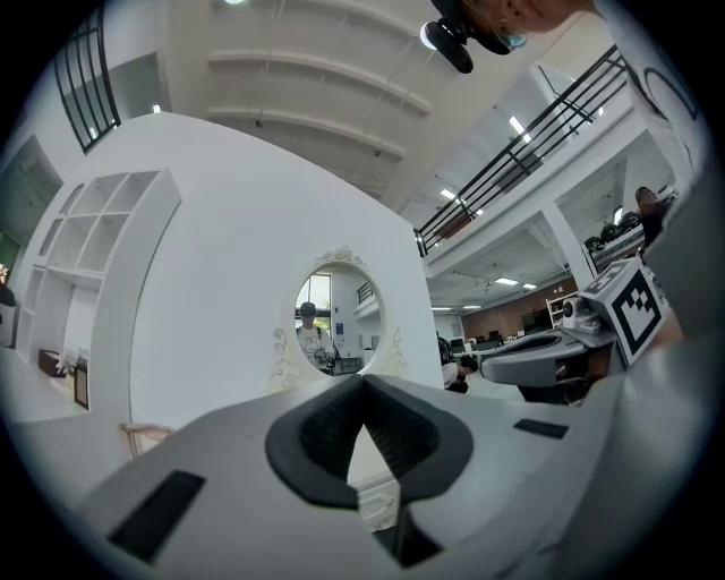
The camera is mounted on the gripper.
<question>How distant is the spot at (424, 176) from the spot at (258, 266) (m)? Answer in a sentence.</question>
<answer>A straight line from the spot at (258, 266) to the spot at (424, 176) would be 5.40 metres long.</answer>
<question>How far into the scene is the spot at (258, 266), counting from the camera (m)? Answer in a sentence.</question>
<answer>The z-distance from the camera to the spot at (258, 266) is 0.75 metres.</answer>
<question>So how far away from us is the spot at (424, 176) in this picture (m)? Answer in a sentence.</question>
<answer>From where the picture was taken, the spot at (424, 176) is about 4.39 metres away.</answer>
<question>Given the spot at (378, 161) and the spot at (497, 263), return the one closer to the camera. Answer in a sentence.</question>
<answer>Of the spot at (497, 263) and the spot at (378, 161), the one nearer the lens is the spot at (497, 263).</answer>
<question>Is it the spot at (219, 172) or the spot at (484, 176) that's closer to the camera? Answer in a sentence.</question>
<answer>Between the spot at (219, 172) and the spot at (484, 176), the one more in the foreground is the spot at (219, 172).</answer>
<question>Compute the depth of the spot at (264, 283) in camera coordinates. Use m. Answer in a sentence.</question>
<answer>The distance between the camera and the spot at (264, 283) comes out to 0.73 metres.</answer>
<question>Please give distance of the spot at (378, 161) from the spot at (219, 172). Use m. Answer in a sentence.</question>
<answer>The distance separating the spot at (378, 161) and the spot at (219, 172) is roughly 4.96 metres.</answer>
